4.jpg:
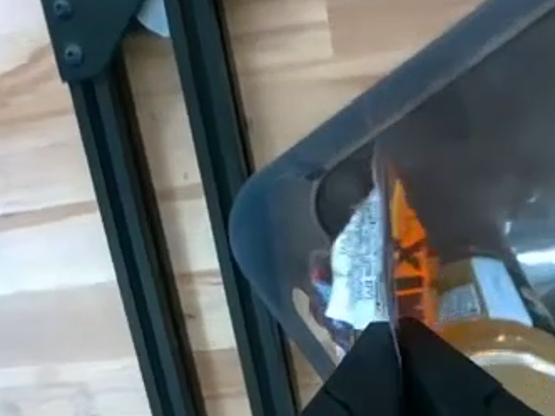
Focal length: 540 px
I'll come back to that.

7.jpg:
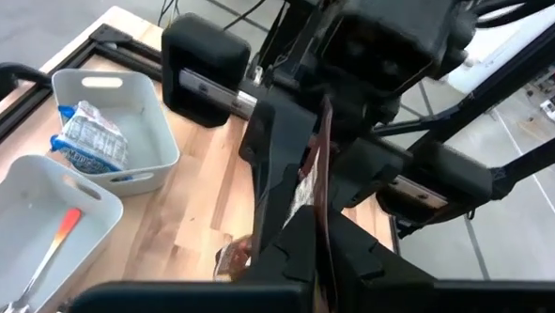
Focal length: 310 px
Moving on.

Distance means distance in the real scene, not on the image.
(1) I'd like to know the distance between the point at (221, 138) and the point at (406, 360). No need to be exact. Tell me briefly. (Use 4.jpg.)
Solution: Estimated: 18cm.
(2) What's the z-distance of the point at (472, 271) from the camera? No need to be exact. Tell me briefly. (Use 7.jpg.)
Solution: Close to 206cm.
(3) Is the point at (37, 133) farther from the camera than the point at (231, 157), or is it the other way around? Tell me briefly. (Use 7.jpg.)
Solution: Farther: the point at (231, 157)
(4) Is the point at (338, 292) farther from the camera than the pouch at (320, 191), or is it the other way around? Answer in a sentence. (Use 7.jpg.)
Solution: The pouch at (320, 191), it's more distant.
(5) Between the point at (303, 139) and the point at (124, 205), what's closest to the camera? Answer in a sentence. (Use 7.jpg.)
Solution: The closer one is the point at (303, 139).
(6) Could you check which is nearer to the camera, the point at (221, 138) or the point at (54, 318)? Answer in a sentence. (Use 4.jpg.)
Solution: The closer one is the point at (221, 138).
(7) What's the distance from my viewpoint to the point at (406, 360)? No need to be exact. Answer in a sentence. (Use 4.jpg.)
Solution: It's 8cm away.
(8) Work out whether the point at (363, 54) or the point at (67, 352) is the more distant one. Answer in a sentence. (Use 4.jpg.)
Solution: It's the point at (67, 352).
